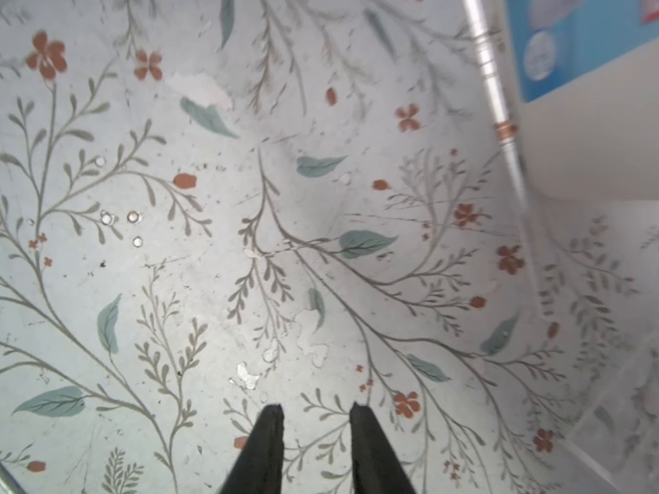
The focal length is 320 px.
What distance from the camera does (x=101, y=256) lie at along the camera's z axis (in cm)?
15.5

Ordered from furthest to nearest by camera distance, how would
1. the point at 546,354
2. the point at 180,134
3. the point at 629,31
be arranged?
the point at 546,354 → the point at 180,134 → the point at 629,31

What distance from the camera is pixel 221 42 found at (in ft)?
0.508

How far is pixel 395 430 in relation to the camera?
18.2cm

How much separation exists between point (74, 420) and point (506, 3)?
0.950 feet

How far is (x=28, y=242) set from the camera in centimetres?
15.0

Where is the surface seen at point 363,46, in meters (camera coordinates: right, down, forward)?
(0.017, -0.097, 0.164)

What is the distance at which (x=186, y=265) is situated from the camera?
16.1cm

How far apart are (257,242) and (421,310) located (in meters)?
0.096

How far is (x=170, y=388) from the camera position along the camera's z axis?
0.539 feet

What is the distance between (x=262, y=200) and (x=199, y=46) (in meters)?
0.077

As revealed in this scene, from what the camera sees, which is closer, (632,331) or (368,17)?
(368,17)

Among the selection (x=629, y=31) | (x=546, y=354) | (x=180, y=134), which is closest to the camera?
(x=629, y=31)

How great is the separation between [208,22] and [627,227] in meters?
0.253

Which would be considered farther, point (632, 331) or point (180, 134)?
point (632, 331)

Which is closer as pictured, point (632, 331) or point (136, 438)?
point (136, 438)

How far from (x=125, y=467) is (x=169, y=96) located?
18.0cm

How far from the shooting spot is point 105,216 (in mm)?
154

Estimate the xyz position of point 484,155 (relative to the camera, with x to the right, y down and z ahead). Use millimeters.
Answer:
(84, -47, 177)

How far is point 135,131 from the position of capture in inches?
6.02

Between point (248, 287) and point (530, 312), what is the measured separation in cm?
15.9

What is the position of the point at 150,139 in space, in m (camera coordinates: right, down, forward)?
(-0.089, -0.050, 0.154)

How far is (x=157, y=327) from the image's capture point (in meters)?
0.161
